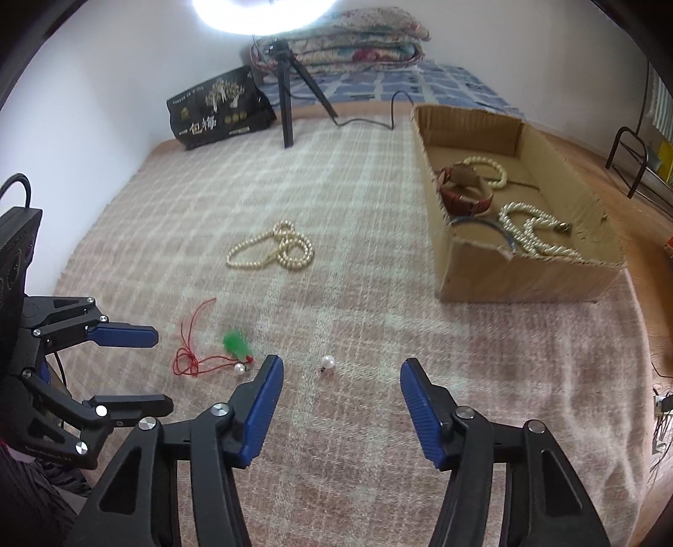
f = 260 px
- which one closer to camera, the spot at x=506, y=387 or the black bag at x=219, y=110?
A. the black bag at x=219, y=110
B. the spot at x=506, y=387
- B
- which one closer to camera, the spot at x=418, y=85 or the spot at x=396, y=436?
A. the spot at x=418, y=85
B. the spot at x=396, y=436
- B
- which one closer to camera, the spot at x=158, y=112 or the spot at x=167, y=296?
A. the spot at x=167, y=296
B. the spot at x=158, y=112
- A
- which one closer to camera, the spot at x=268, y=326 or the spot at x=130, y=192?
A. the spot at x=130, y=192
B. the spot at x=268, y=326
- B
